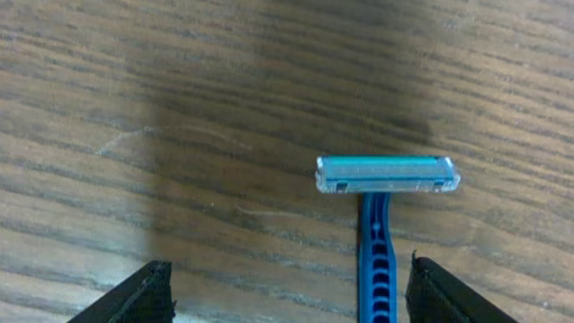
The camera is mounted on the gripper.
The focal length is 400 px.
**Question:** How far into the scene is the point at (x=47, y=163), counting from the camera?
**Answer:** around 5.0 inches

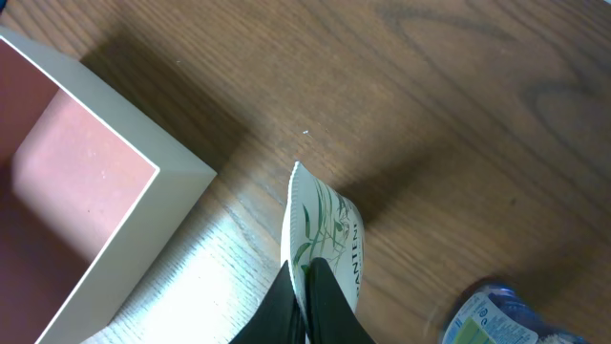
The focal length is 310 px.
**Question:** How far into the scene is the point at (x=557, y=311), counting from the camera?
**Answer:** around 9.7 inches

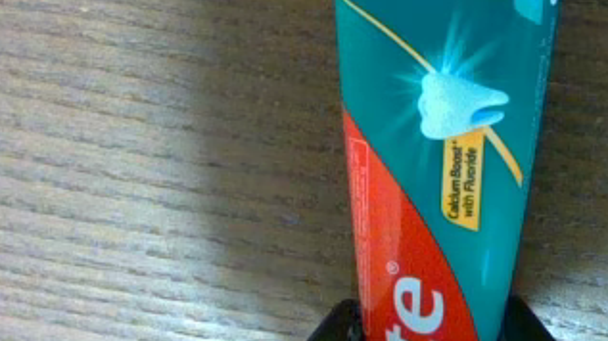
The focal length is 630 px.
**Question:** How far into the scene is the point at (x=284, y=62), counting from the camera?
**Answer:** around 3.5 inches

